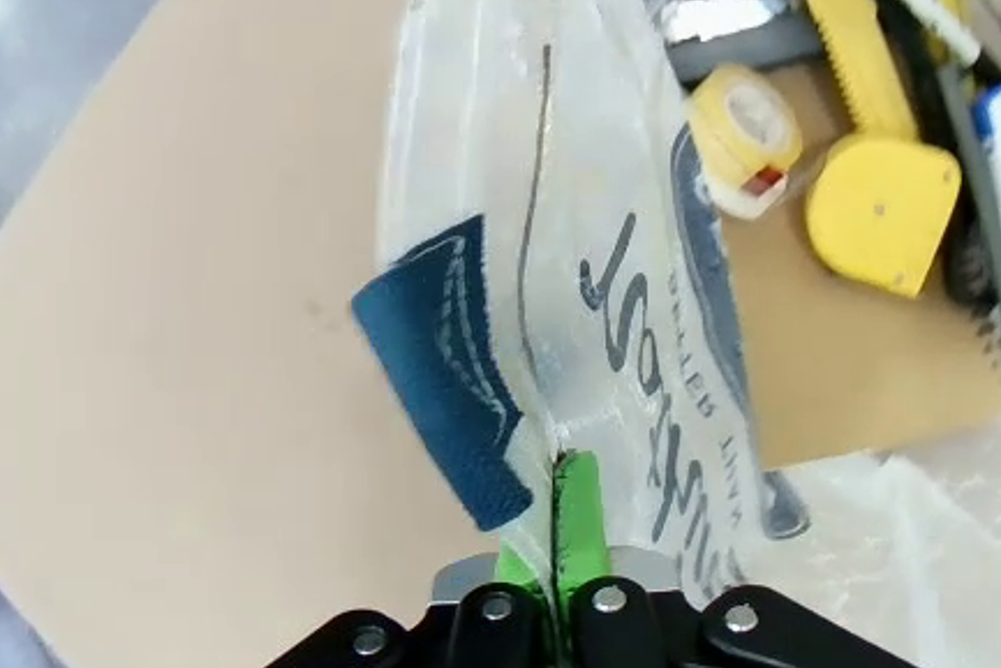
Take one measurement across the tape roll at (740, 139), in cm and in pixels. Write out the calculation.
Physical size ≈ 5.8 cm
Opposite edges: (724, 65), (769, 208)
Size in pixels = √((769 − 724)² + (208 − 65)²) = 150 px
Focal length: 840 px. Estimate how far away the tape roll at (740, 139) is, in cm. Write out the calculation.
Distance from the camera = focal length × physical size ÷ size in pixels = 840 × 5.8 ÷ 150 = 32.5 cm
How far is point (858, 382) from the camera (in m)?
0.32
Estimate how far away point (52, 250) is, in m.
0.40
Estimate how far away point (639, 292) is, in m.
0.18
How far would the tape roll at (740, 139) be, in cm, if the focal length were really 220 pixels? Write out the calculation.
Distance from the camera = focal length × physical size ÷ size in pixels = 220 × 5.8 ÷ 150 = 8.5 cm
